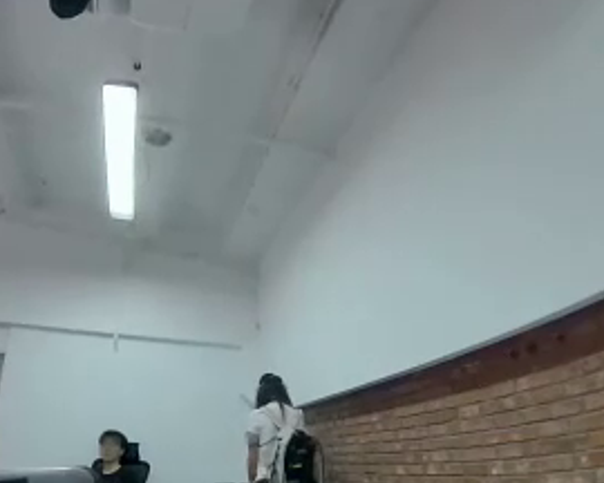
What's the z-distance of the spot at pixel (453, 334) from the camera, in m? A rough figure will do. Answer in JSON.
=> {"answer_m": 1.34}
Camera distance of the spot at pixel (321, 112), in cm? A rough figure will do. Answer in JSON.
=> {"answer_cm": 242}
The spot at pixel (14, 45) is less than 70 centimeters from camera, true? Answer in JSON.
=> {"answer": false}
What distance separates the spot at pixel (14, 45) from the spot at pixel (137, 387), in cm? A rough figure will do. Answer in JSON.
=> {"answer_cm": 301}
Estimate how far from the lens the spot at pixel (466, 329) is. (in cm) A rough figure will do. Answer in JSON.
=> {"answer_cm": 130}
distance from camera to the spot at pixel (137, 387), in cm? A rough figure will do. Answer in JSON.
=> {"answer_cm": 268}
